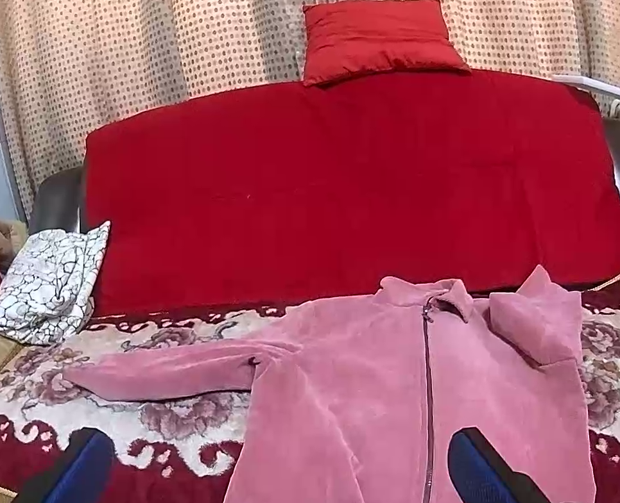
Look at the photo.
what depth is the jacket at <381, 426> at
In centimeters, please. 38.6
what depth is the spot at <267, 229> at
In centimeters, please. 82.7
what depth is the spot at <0, 157> at
In centimeters, please. 104.7
what depth is the spot at <463, 409> at
In centimeters, please. 38.1
what depth is the spot at <70, 40> at
In centimeters, please. 99.4
